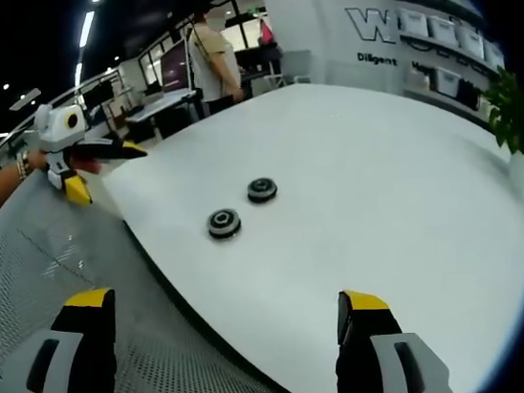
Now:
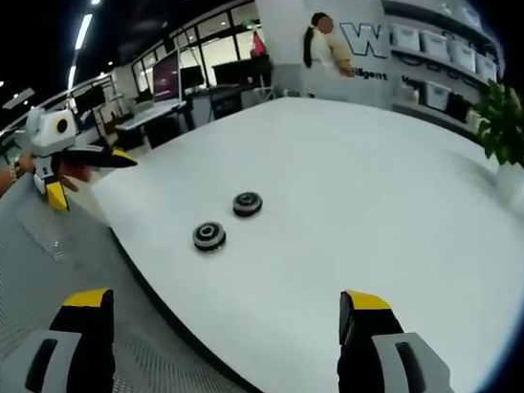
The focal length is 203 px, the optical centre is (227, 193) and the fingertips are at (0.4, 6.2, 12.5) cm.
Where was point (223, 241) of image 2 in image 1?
[238, 229]
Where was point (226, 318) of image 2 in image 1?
[241, 308]
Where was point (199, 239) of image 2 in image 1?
[213, 226]
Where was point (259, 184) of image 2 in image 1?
[273, 170]
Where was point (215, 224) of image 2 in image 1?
[230, 211]
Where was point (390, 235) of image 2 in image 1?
[402, 223]
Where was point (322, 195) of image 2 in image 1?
[336, 180]
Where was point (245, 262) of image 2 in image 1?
[260, 249]
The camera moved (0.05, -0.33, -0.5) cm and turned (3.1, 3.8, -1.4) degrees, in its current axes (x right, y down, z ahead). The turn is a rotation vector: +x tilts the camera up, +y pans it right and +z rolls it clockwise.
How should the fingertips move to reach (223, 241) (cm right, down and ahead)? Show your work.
Match in image 1: (238, 229)
Lens distortion: small
Without the rotation = (238, 229) rotated by (-3.1, -3.8, 1.4) degrees = (224, 240)
Disparity in x = 224 − 223 = 1 px, too small to triangulate
Depth by eye ≈ 25.1 cm
Right of the camera ≈ -0.5 cm
Down from the camera ≈ 6.2 cm
From the fingertips = (right, down, depth) − fingertips = (-0.5, 6.2, 25.1) − (0.4, 6.2, 12.5) = (-0.9, 0.0, 12.6) cm
Between the fingers? no
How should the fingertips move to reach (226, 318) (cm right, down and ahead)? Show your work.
Match in image 1: (241, 308)
Lens distortion: too large to triangulate
Depth by eye ≈ 17.5 cm
Right of the camera ≈ -0.1 cm
Down from the camera ≈ 12.6 cm
From the fingertips = (right, down, depth) − fingertips = (-0.1, 12.6, 17.5) − (0.4, 6.2, 12.5) = (-0.5, 6.4, 5.0) cm
Between the fingers? no
